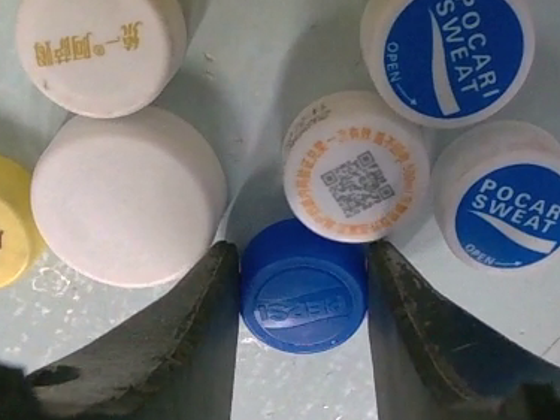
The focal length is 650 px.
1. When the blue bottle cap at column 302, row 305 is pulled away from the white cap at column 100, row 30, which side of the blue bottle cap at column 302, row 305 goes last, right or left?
left
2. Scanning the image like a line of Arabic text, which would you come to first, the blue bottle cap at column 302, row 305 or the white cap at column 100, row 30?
the blue bottle cap
